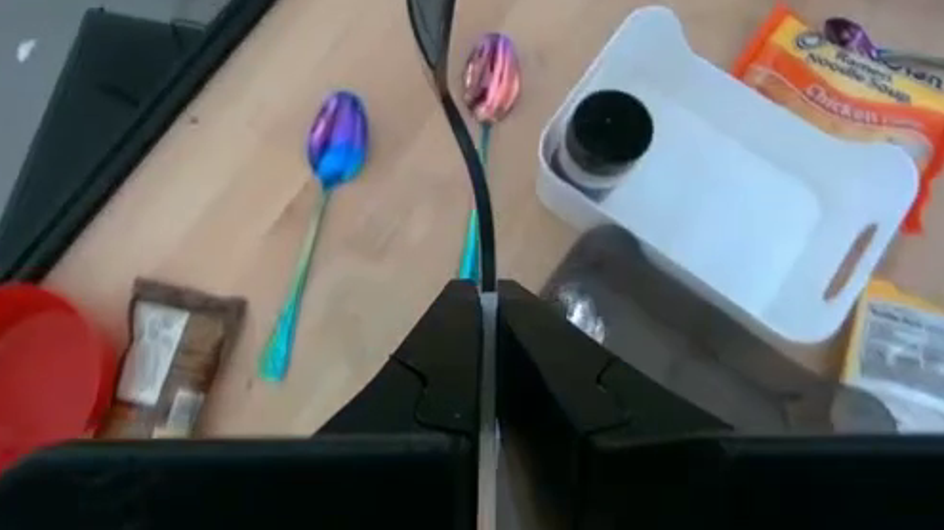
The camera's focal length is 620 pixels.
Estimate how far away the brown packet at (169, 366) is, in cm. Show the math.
Actual span ~ 6.0 cm
Endpoints: (125, 356), (214, 378)
Span in the image = sqrt((214 - 125)**2 + (378 - 356)**2) = 92 px
Distance = focal length * actual span / span in the image = 620 * 6.0 / 92 = 40.4 cm
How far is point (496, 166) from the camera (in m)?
0.45
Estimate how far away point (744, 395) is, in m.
0.40
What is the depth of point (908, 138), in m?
0.40
